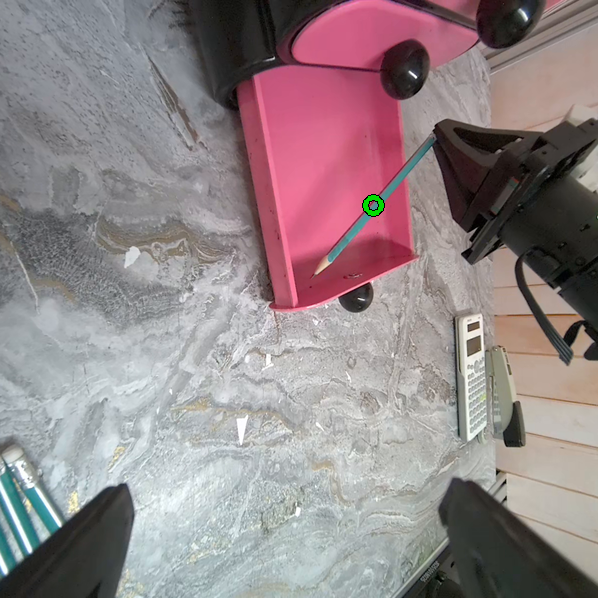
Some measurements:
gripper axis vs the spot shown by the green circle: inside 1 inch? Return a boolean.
False
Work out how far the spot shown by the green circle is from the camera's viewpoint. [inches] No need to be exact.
10
